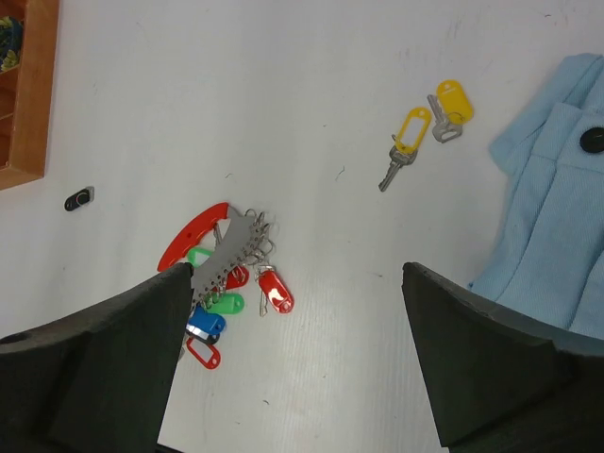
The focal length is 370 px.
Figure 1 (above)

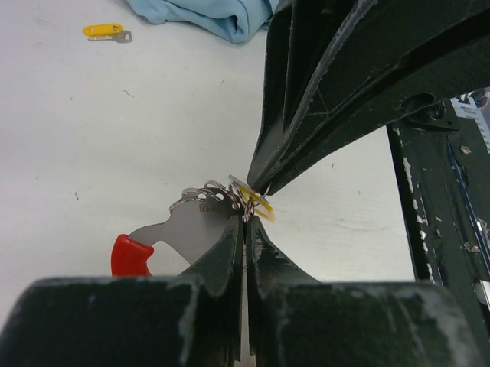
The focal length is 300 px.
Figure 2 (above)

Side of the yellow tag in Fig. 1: right.
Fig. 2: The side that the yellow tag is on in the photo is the left.
